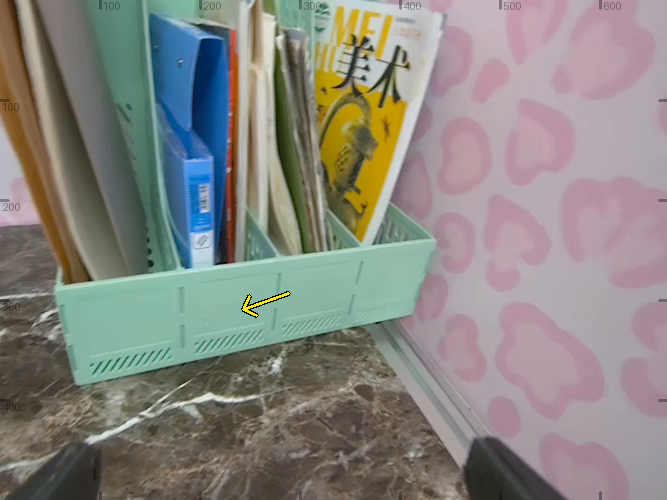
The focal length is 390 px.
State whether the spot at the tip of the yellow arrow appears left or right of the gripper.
Left, judging by the image.
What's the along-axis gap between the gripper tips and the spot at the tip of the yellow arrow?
20.4 cm.
